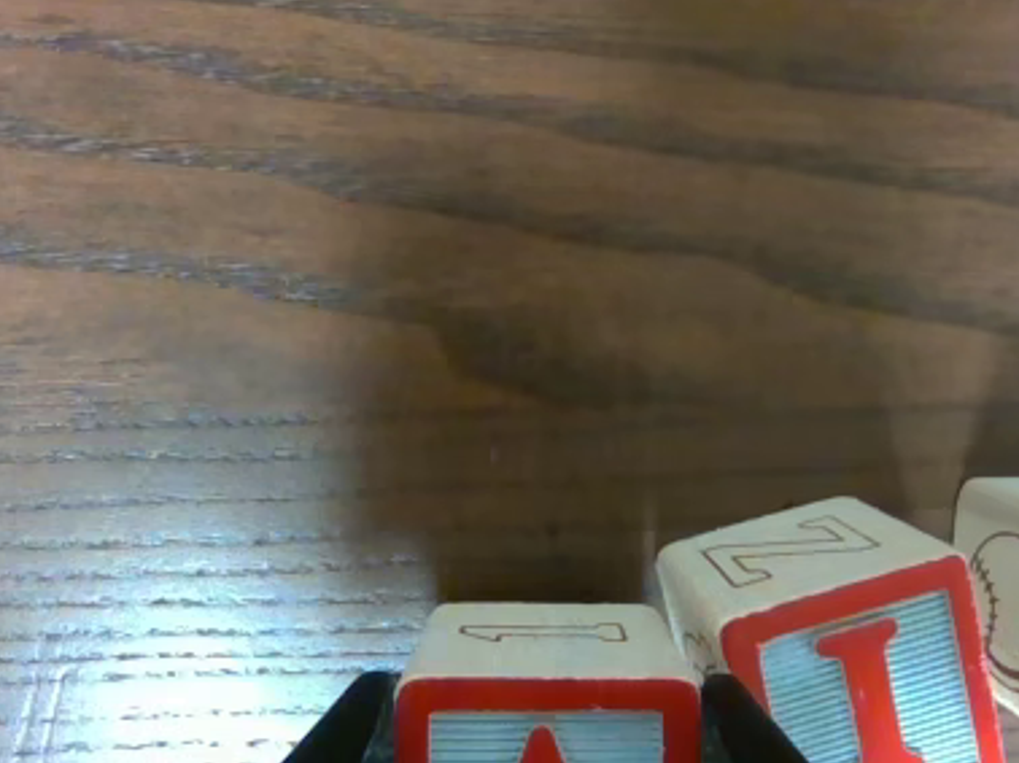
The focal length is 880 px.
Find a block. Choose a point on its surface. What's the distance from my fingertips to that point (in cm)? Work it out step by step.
Where the fingertips would meet: pixel (531, 724), depth: about 9.5 cm
Block: pixel (548, 696), depth: about 8.3 cm
Ahead = object depth - fingertip depth = 8.3 - 9.5 = -1.2 cm
Right of the fingertips: about 0.2 cm
Down from the fingertips: about -0.7 cm
Total distance = sqrt(ahead^2 + right^2 + down^2) = sqrt((-1.2)^2 + 0.2^2 + (-0.7)^2) = 1.4 cm
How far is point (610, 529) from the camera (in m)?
0.12
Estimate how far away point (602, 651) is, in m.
0.09
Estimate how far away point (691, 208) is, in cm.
11.9
